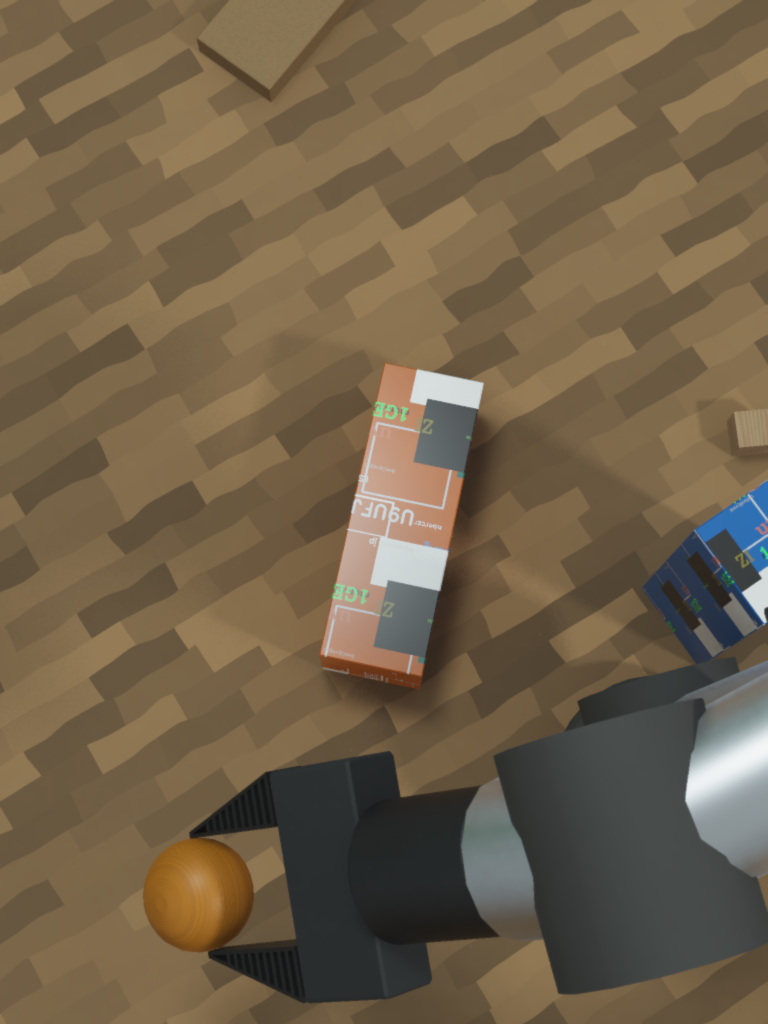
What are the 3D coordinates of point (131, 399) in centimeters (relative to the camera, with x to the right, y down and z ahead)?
(-18.5, -8.2, 123.1)

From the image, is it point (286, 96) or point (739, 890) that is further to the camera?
point (286, 96)

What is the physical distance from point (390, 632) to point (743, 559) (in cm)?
24.7

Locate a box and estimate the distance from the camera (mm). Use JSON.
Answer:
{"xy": [400, 526], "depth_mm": 1130}

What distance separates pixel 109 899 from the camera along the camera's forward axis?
115.6 cm

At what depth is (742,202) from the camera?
1.263m

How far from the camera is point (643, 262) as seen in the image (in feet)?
4.110

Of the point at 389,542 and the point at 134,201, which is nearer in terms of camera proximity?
the point at 389,542

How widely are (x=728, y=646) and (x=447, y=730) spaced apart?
0.699 feet

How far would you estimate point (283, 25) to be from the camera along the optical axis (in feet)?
4.161

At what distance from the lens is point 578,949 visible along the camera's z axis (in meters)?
0.746

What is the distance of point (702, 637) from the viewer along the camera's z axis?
112.9 cm

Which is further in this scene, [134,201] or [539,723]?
[134,201]

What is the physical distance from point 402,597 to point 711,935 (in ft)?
1.413

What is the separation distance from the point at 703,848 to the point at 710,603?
33.8 cm

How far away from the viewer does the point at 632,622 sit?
3.925 feet

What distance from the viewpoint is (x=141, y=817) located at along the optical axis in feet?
3.831

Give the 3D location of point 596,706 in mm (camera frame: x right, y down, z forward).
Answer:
(130, 119, 1031)
